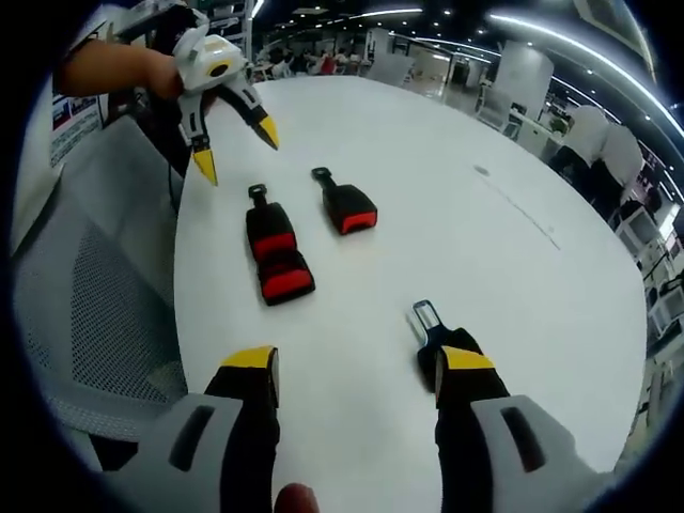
What distance separates the surface at [234, 142] from the camera?
A. 458 millimeters B. 978 millimeters
A. 458 millimeters
Depth reading at the surface at [257, 106]?
A. 327 millimeters B. 231 millimeters
B. 231 millimeters
Which has more distance from the camera: the surface at [475, 308] or the surface at [195, 386]?
A. the surface at [475, 308] B. the surface at [195, 386]
A. the surface at [475, 308]
the depth at the surface at [364, 180]?
A. 204 millimeters B. 375 millimeters C. 111 millimeters
B. 375 millimeters
Under 230 millimeters from the camera, the surface at [268, 200]?
A. No B. Yes
A. No
How far away from the viewer does the surface at [372, 103] sit?
A. 388 millimeters B. 205 millimeters C. 734 millimeters
C. 734 millimeters
